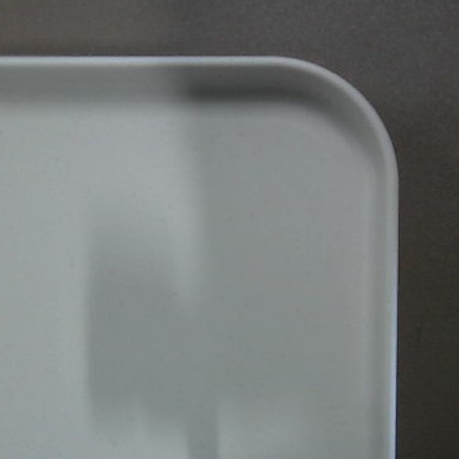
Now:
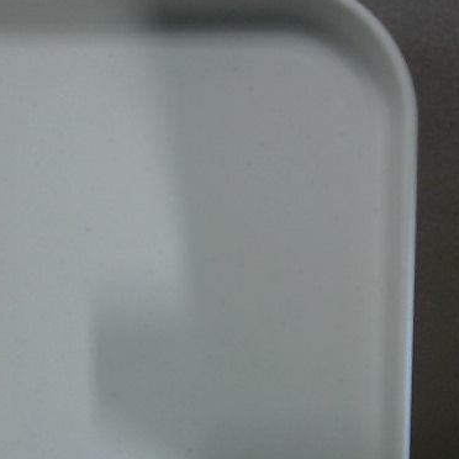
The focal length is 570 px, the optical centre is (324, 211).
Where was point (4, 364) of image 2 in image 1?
[79, 387]
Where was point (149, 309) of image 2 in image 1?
[208, 337]
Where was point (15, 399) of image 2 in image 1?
[88, 418]
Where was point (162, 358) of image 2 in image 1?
[219, 381]
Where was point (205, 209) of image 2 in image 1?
[258, 249]
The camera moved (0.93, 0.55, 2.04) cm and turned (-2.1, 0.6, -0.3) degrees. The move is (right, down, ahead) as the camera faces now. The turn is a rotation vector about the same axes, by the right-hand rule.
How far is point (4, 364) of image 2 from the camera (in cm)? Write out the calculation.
Match in image 1: (79, 387)
Lens distortion: small
Corrected for the turn = (79, 387) rotated by (2.1, -0.6, 0.3) degrees = (74, 364)
Parallax in x = 74 − 4 = 70 px
Pixels from centre = 74 − 324 = -250 px
Depth = (focal length × move right − pixels from centre × move ahead) ÷ parallax = (570 × 0.93 − (-250) × 2.04) ÷ 70 = (530.1 − (-510)) ÷ 70 = 1040.1 ÷ 70 = 14.9 cm
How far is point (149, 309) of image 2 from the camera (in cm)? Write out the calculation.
Match in image 1: (208, 337)
Lens distortion: small
Corrected for the turn = (208, 337) rotated by (2.1, -0.6, 0.3) degrees = (202, 315)
Parallax in x = 202 − 149 = 53 px
Pixels from centre = 202 − 324 = -122 px
Depth = (focal length × move right − pixels from centre × move ahead) ÷ parallax = (570 × 0.93 − (-122) × 2.04) ÷ 53 = (530.1 − (-248.88)) ÷ 53 = 778.98 ÷ 53 = 14.7 cm
